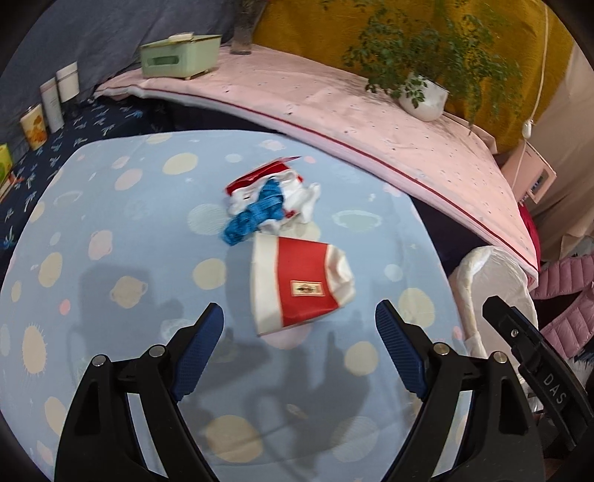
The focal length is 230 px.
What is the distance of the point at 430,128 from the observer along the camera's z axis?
1.799ft

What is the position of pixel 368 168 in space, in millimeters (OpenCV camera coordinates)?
(116, -118, 348)

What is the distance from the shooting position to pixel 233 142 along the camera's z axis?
1.094 feet

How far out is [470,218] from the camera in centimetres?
32.1

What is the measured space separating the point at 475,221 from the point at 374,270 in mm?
255

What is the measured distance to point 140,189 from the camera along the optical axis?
24.3cm

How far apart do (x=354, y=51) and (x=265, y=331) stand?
714 mm

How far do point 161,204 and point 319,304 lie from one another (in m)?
0.212

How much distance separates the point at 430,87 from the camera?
466mm

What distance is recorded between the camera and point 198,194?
256mm

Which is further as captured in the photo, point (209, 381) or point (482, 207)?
point (482, 207)

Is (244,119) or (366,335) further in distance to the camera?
(244,119)

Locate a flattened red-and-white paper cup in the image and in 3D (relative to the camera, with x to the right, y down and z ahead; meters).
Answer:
(302, 287), at (0.004, 0.039, 0.184)

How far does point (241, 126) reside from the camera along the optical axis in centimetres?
38.0

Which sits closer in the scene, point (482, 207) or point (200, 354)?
point (200, 354)

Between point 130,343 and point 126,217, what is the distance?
0.491ft

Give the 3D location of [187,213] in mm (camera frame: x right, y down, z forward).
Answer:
(-126, -31, 238)

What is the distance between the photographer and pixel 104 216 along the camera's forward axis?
210 mm
